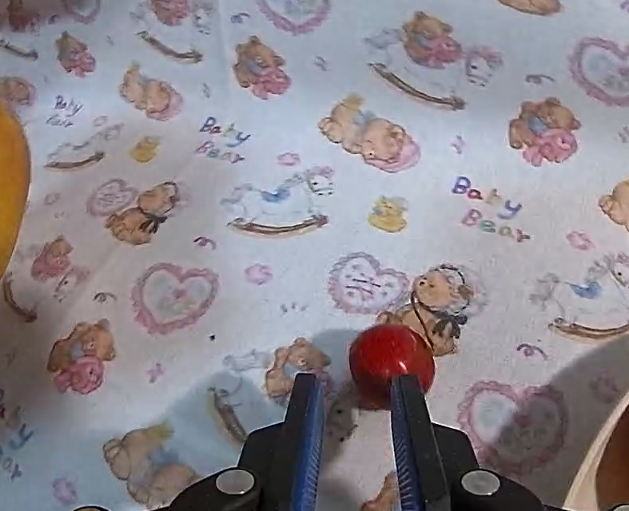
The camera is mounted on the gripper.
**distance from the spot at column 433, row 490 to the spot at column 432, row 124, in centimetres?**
16.6 cm.

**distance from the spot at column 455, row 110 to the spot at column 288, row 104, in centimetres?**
8.0 cm.

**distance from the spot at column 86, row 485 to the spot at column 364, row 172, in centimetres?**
16.8 cm.

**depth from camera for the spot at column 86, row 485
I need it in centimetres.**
14.4 cm.

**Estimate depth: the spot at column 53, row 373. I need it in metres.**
0.171 m.

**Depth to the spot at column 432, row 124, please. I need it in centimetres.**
20.4 cm.

